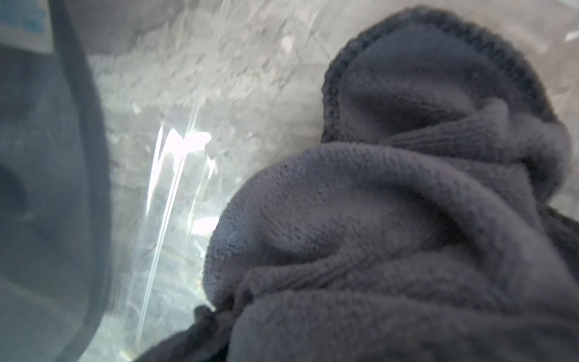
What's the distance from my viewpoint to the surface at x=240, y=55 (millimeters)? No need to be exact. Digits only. 122
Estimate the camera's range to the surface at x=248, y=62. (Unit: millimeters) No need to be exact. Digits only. 121
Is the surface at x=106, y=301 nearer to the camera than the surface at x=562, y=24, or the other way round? surface at x=562, y=24
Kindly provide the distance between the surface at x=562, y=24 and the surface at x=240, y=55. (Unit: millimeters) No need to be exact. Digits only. 122
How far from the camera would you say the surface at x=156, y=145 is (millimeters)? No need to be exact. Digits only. 138
